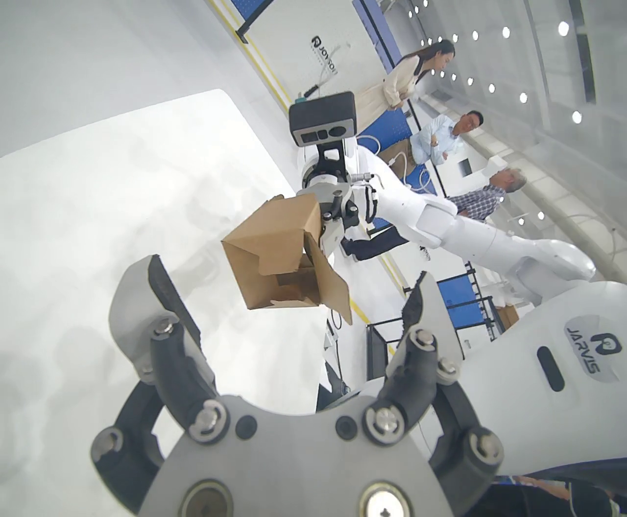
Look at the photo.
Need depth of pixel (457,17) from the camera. It's roughly 4.01 metres from the lens.
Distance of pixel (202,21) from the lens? Somewhere near 1.83 metres.
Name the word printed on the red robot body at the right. The body is white; it says JARVIS.
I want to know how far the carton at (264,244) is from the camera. Estimated at 0.20 metres.
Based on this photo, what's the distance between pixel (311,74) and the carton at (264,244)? I get 2.95 metres.
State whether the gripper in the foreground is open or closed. It is open.
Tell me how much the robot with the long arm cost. I can't tell the robot's price from the photo.
